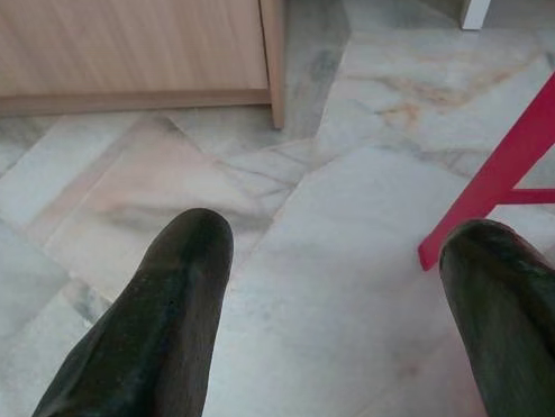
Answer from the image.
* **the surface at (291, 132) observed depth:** 753 mm
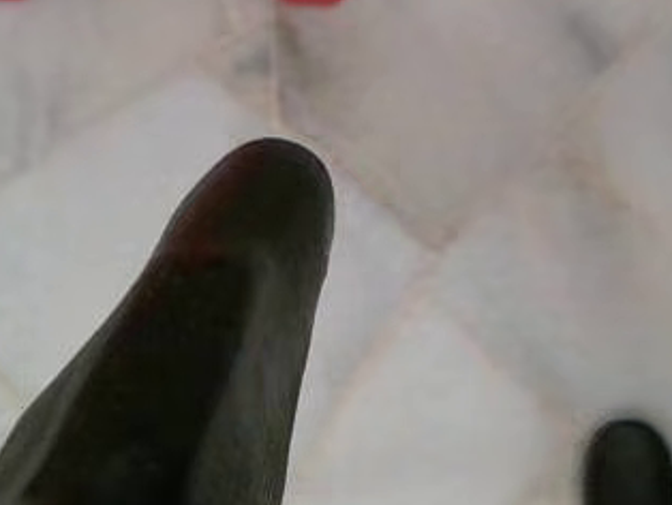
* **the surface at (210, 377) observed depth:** 66 mm
